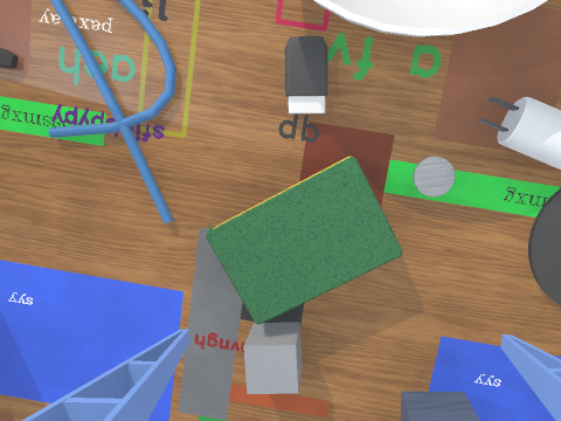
> How far into the scene is the charger located at <542, 132>, counting from the camera?
0.20 metres
> What depth does the camera see the coin located at <434, 176> at?
0.23 metres
> Give me the depth of the point at <156, 101>.
0.24 metres
> Say the depth of the cube located at <274, 358>.
0.23 metres
> Say the depth of the plug located at <306, 74>.
0.22 metres
> Of the sponge located at <305, 241> and the point at <157, 261>, which has the smaller depth?
the sponge located at <305, 241>
> What's the distance to the point at <234, 332> from the camera position?
0.26 metres
> How far would I have to move to get from the cube located at <274, 358> to the coin located at <434, 176> in a straight line?
0.14 metres
